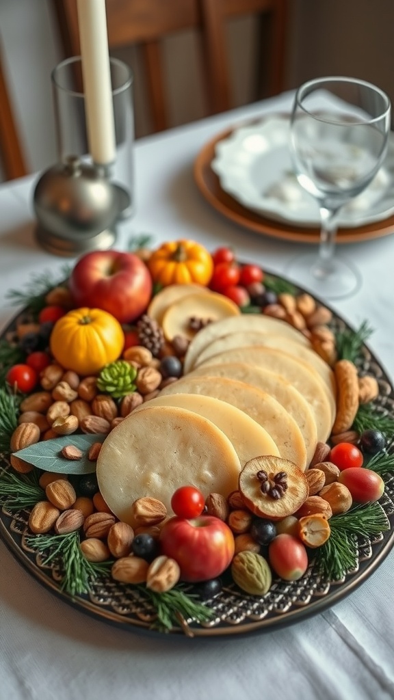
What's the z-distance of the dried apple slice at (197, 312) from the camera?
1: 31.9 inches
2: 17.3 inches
1: 31.9 inches
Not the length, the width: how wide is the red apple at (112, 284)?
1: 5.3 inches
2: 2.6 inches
2: 2.6 inches
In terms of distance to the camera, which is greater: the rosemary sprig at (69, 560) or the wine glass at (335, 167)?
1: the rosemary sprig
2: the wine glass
2: the wine glass
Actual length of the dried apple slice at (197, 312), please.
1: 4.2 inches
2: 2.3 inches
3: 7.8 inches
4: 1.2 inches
2: 2.3 inches
